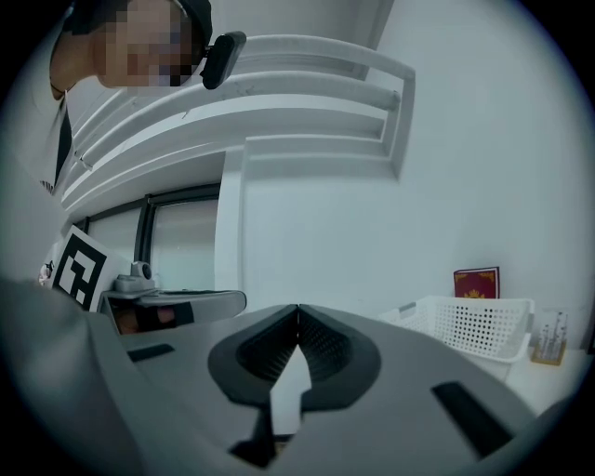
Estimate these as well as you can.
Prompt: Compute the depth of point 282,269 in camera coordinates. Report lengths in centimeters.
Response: 60.6cm

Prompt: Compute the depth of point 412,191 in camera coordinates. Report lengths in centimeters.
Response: 66.1cm

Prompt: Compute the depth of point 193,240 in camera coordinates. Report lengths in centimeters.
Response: 83.7cm

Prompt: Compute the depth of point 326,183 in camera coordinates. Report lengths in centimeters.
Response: 72.1cm

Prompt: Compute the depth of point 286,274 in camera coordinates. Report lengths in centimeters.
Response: 60.1cm

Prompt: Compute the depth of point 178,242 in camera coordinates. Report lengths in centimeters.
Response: 82.7cm

